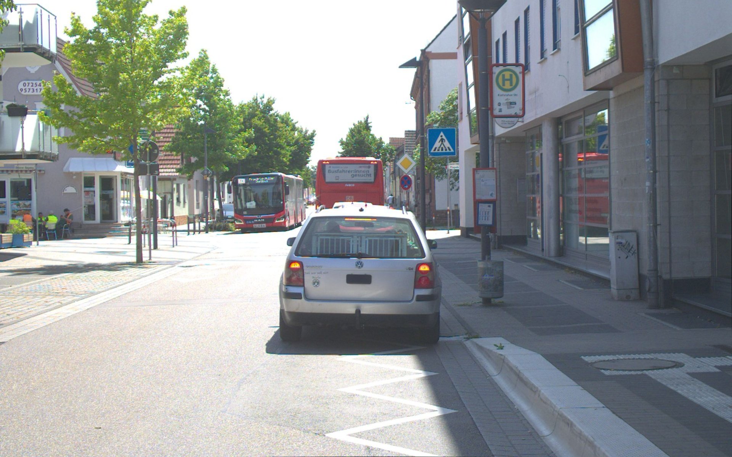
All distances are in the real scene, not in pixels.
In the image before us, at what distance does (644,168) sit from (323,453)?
39.4 ft

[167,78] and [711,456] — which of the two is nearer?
[711,456]

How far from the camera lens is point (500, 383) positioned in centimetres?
1112

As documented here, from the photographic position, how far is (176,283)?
24493 millimetres

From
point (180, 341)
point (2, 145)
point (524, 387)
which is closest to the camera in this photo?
point (524, 387)

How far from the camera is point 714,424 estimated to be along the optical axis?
7.79 m

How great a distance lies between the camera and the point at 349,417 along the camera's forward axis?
9071 mm

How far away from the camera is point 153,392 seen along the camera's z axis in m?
10.3

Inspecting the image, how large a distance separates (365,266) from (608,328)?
3.51 metres

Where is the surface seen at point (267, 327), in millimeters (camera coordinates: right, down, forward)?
(-1136, 1218, 15477)

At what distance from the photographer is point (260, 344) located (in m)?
13.7

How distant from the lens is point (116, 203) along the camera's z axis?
59.7 metres

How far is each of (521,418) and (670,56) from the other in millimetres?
9103

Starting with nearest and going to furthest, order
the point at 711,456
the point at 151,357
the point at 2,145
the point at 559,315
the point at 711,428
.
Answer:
1. the point at 711,456
2. the point at 711,428
3. the point at 151,357
4. the point at 559,315
5. the point at 2,145

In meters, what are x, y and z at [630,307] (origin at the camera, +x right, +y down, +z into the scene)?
(3.55, 1.11, 17.35)

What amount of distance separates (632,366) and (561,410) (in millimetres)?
2063

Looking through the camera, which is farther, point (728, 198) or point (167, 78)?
point (167, 78)

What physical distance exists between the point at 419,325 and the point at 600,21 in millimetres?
7962

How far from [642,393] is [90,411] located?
395 cm

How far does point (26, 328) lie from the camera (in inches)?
640

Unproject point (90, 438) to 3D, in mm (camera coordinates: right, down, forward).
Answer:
(-1753, 1367, 8380)

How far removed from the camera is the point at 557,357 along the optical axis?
11.3 meters

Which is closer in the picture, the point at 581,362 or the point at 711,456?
the point at 711,456
